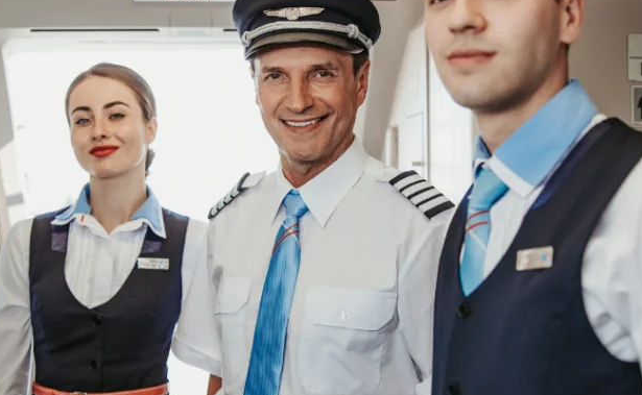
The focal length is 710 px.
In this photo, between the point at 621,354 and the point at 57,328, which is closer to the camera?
the point at 621,354

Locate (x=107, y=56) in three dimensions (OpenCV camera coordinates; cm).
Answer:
(-95, -62, 312)

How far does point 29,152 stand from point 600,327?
283cm

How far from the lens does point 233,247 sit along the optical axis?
70.3 inches

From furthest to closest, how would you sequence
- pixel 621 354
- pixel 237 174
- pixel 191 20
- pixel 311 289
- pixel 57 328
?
pixel 237 174 → pixel 191 20 → pixel 57 328 → pixel 311 289 → pixel 621 354

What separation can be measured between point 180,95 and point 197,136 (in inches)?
8.3

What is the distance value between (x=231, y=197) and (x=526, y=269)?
1053 millimetres

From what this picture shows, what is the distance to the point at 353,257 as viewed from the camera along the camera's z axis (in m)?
1.62

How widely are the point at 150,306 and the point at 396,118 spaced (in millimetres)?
1543

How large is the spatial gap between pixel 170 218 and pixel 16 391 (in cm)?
68

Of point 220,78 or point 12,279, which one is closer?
point 12,279

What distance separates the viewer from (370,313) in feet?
5.07

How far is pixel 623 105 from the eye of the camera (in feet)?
7.47

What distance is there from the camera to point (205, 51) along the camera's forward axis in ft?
10.6

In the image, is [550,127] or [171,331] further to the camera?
[171,331]

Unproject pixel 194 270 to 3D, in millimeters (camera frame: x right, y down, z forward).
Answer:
(-351, 203, 1965)

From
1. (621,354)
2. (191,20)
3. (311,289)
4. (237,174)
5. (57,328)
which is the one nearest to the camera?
(621,354)

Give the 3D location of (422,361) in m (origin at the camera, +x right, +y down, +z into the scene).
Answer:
(0.22, 0.36, 1.57)

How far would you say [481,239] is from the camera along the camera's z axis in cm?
119

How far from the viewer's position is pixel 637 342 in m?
0.94

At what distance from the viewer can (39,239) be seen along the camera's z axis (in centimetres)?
209

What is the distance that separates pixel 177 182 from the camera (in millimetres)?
3440

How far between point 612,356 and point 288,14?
1061 mm
